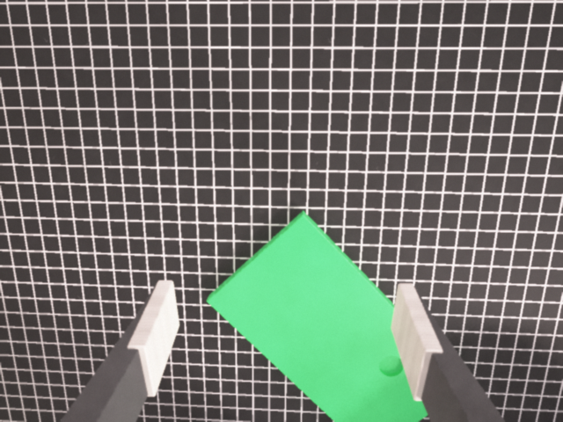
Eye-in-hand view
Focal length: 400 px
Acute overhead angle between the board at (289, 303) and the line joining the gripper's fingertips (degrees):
46°
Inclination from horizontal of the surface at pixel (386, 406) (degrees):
0°
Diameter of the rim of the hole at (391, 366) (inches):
0.6 in
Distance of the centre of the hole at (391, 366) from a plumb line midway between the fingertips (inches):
3.7 in
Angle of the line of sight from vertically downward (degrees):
15°
